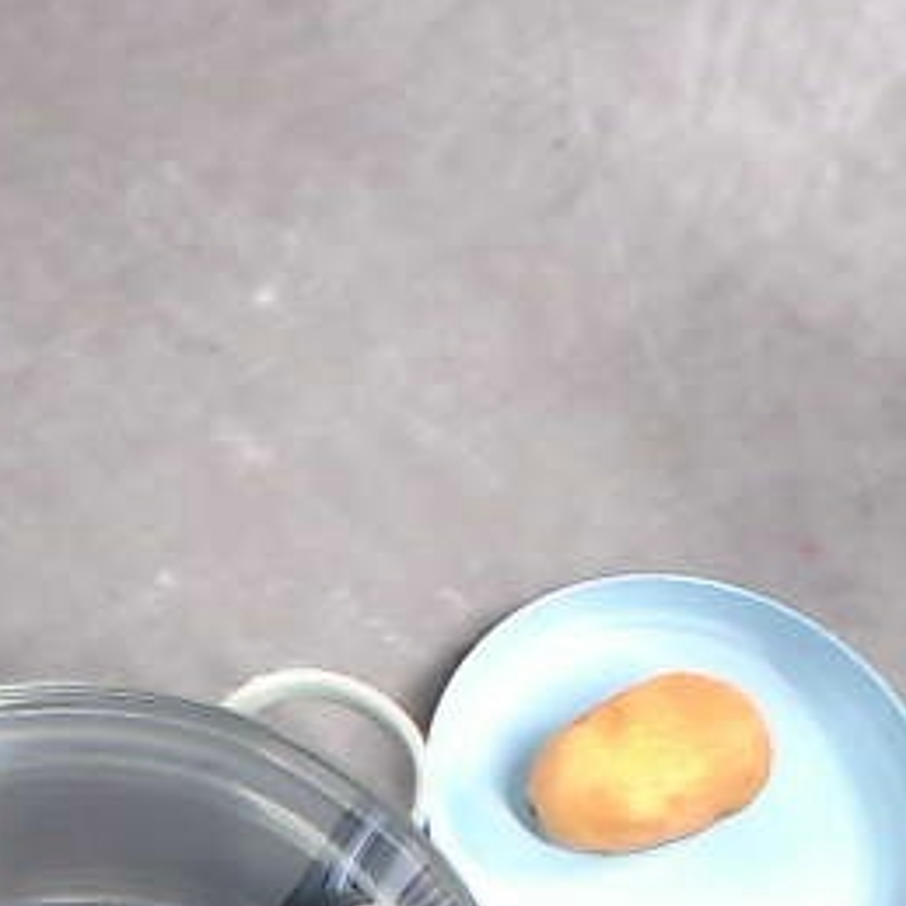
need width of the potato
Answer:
The width of the potato is 56 mm.
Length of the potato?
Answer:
The overall length of the potato works out to 89 mm.
